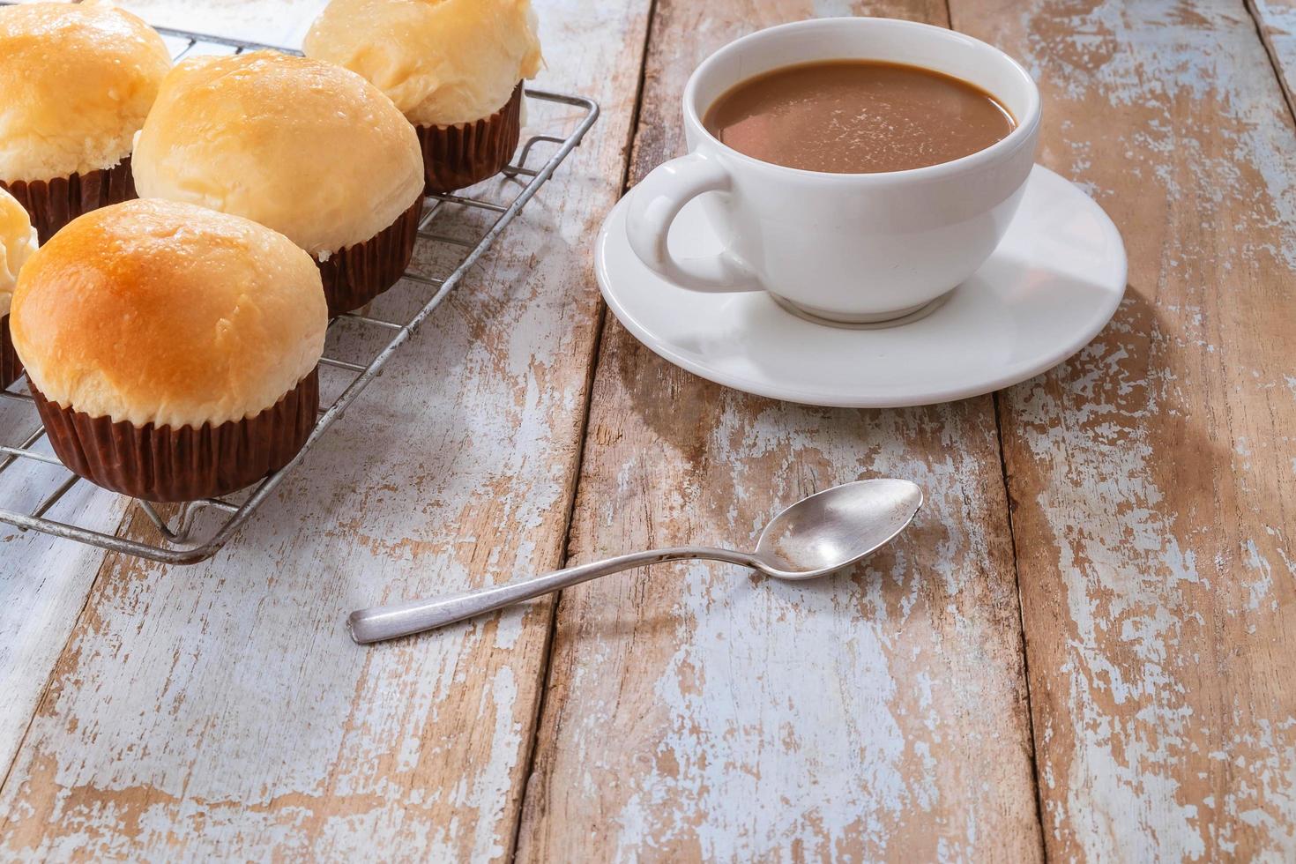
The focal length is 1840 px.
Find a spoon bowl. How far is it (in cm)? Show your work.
Position in the image: (836, 527)
Edge pixels: (753, 563), (921, 491)
Size in the image = √((921 - 753)² + (563 - 491)²) = 183 px
True size ≈ 4.5 cm
Distance = focal length · true size / size in the image = 1840 · 4.5 / 183 = 45.2 cm
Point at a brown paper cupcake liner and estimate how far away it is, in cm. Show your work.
Position in the image: (182, 447)
Edge pixels: (57, 455), (309, 434)
Size in the image = √((309 - 57)² + (455 - 434)²) = 253 px
True size ≈ 6.0 cm
Distance = focal length · true size / size in the image = 1840 · 6.0 / 253 = 43.6 cm
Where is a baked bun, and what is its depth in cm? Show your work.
Position in the image: (167, 316)
Edge pixels: (11, 314), (325, 316)
Size in the image = √((325 - 11)² + (316 - 314)²) = 314 px
True size ≈ 7.3 cm
Distance = focal length · true size / size in the image = 1840 · 7.3 / 314 = 42.8 cm
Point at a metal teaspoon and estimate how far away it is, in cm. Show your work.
Position in the image: (775, 556)
Edge pixels: (352, 629), (919, 505)
Size in the image = √((919 - 352)² + (629 - 505)²) = 580 px
True size ≈ 14.0 cm
Distance = focal length · true size / size in the image = 1840 · 14.0 / 580 = 44.4 cm
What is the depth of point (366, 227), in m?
0.488
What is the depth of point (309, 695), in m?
0.414
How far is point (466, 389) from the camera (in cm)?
50.0
